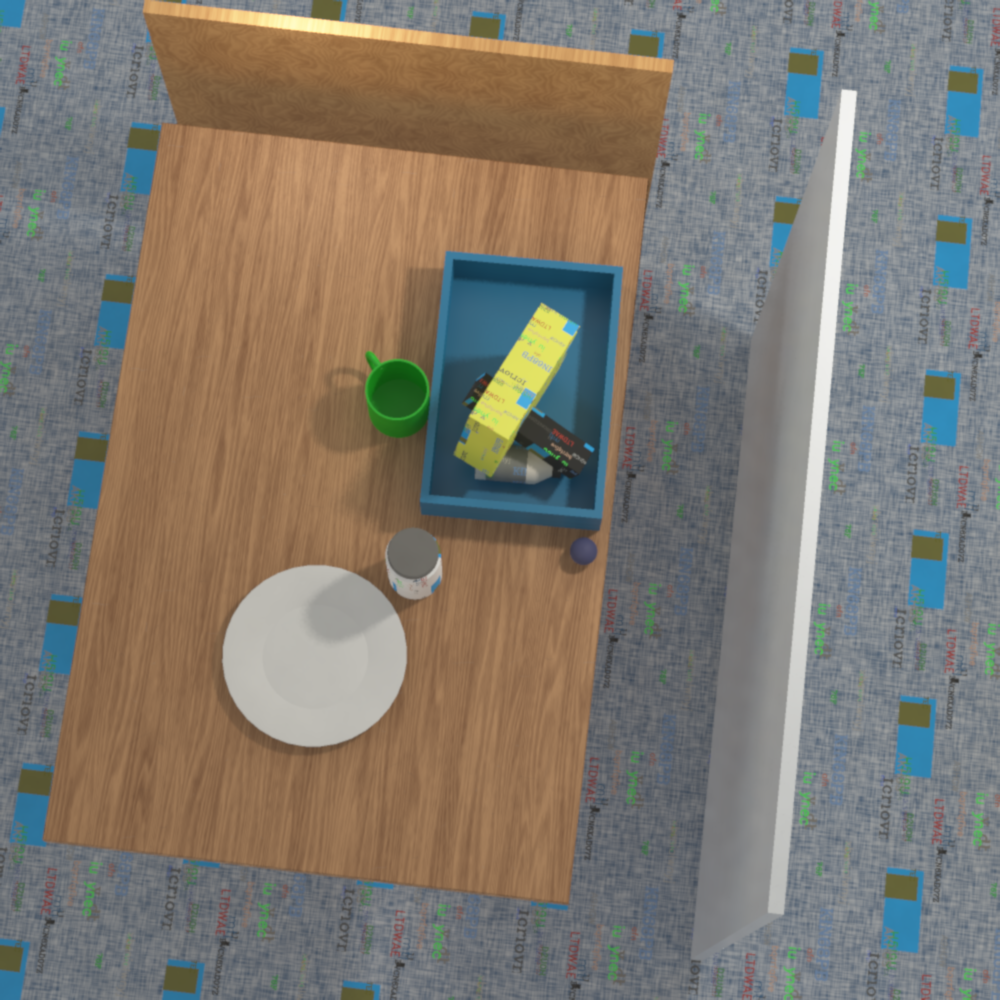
Query: What's the distance to the plate at pixel column 314, row 655 from the camera position (meters)?
Result: 3.33 m.
Query: distance camera the box at pixel column 515, row 389
(Unit: meters)
Result: 3.22 m.
Query: Less than 2 m between the lens and the mug at pixel column 397, row 396? Write 1 for yes and 0 for no.
Result: 0
Query: Depth to the jar at pixel column 414, row 563, please. (Unit: meters)
Result: 3.23 m.
Query: Which object, the surface at column 622, row 495 or the surface at column 285, row 620, has more distance to the camera?
Result: The surface at column 622, row 495.
Query: How far back from the lens is the surface at column 850, row 898 (meters)?
Result: 3.97 m.
Query: What depth does the camera see the surface at column 428, row 481 at (meters)?
Result: 3.32 m.
Query: Tell me the distance between the camera and the surface at column 597, row 399. (Unit: meters)
Result: 3.43 m.
